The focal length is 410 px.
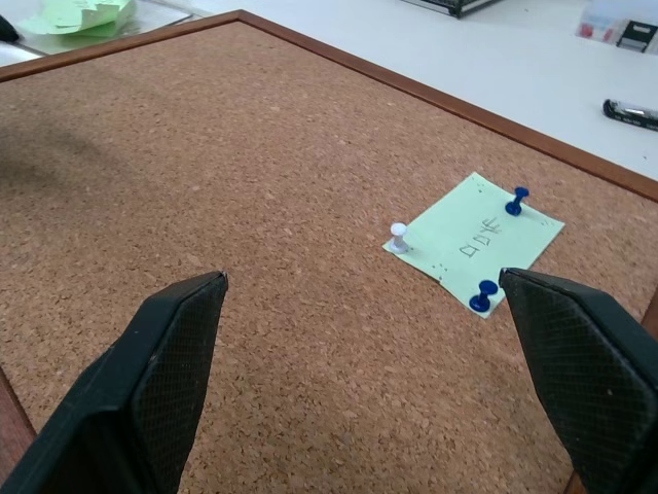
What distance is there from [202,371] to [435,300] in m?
0.098

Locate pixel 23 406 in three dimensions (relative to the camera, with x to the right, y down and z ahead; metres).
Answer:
(-0.090, 0.047, 0.118)

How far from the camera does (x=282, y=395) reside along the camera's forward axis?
0.125m

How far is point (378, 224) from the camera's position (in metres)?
0.180

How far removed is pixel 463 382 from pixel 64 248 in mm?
159

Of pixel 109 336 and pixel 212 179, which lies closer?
pixel 109 336

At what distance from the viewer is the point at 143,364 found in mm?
61

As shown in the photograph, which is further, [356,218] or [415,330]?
[356,218]

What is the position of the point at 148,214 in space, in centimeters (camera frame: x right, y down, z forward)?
(-7.7, -1.5, 17.6)

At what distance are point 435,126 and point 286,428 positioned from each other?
0.194 metres

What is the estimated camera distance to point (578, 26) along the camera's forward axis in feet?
1.215

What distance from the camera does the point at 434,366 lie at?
0.441 feet

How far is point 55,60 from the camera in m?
0.268

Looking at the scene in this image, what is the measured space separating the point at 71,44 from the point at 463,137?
0.288 meters

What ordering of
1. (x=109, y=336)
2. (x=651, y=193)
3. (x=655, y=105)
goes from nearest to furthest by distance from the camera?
(x=109, y=336) < (x=651, y=193) < (x=655, y=105)

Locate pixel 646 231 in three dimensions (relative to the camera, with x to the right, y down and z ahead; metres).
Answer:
(0.150, -0.008, 0.187)

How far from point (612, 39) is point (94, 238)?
0.449 meters

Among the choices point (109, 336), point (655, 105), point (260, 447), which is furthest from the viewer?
point (655, 105)

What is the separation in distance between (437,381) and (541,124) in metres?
0.198

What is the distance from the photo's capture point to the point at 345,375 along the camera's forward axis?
0.131 metres

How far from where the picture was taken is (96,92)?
249mm

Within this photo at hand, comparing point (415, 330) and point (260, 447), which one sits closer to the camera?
point (260, 447)

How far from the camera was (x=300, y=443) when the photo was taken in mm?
116
